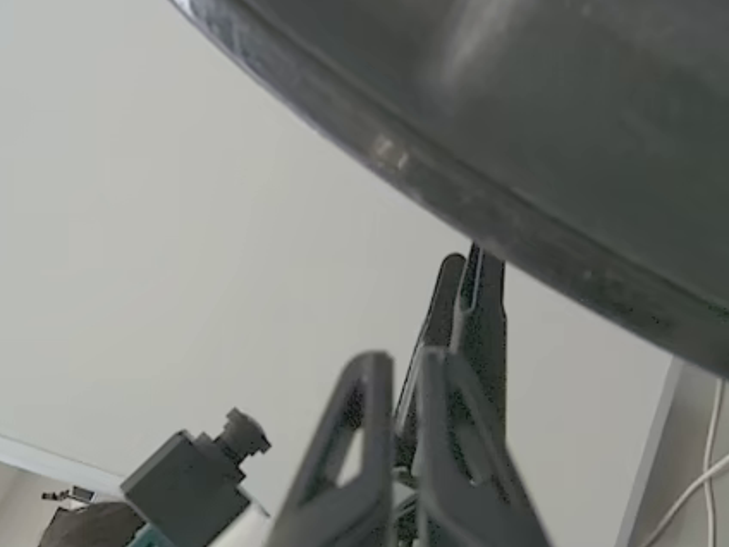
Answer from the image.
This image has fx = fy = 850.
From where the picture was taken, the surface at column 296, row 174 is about 1183mm away.
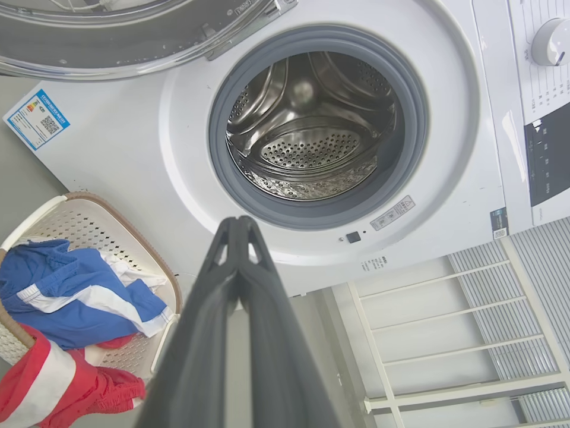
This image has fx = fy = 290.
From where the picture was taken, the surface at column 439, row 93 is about 431mm away.
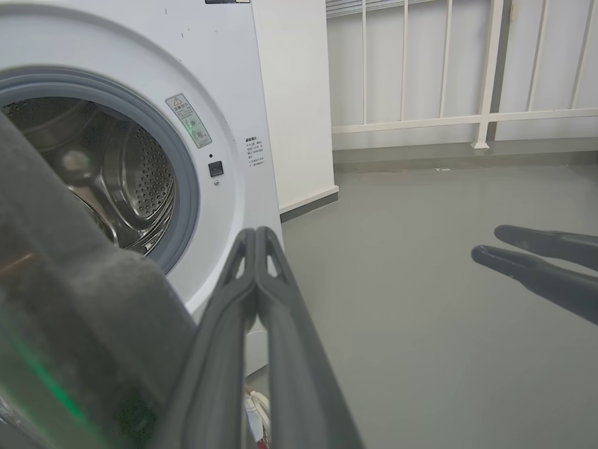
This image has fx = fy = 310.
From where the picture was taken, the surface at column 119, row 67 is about 352mm away.
